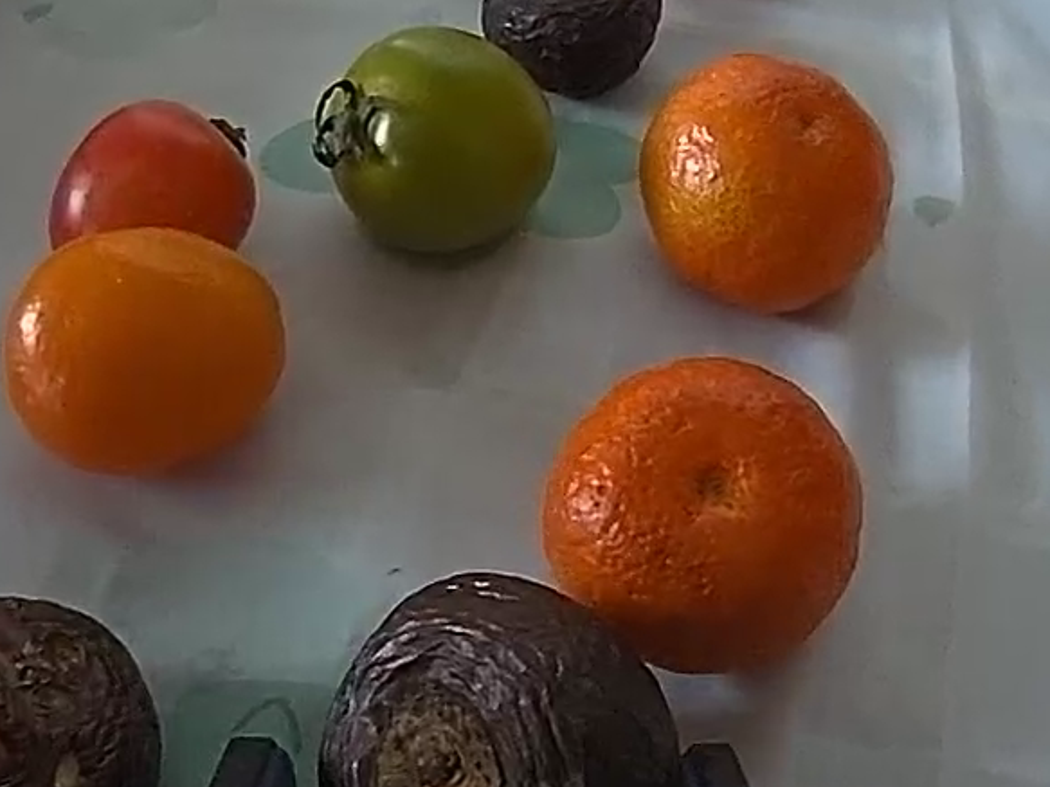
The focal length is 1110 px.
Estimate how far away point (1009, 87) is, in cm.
21.0
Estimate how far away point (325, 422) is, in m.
0.164
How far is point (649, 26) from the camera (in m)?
0.196
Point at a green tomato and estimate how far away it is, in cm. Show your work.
Position in the image: (434, 143)
Edge pixels: (352, 209), (523, 72)
Size in pixels = sqrt((523 - 352)^2 + (209 - 72)^2) = 219 px
True size ≈ 3.4 cm
Depth = focal length * true size / size in pixels = 1110 * 3.4 / 219 = 17.2 cm
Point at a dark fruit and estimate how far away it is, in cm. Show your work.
Position in the image: (494, 744)
Edge pixels: (319, 757), (676, 757)
Size in pixels = 676 - 319 = 357 px
True size ≈ 3.7 cm
Depth = focal length * true size / size in pixels = 1110 * 3.7 / 357 = 11.5 cm
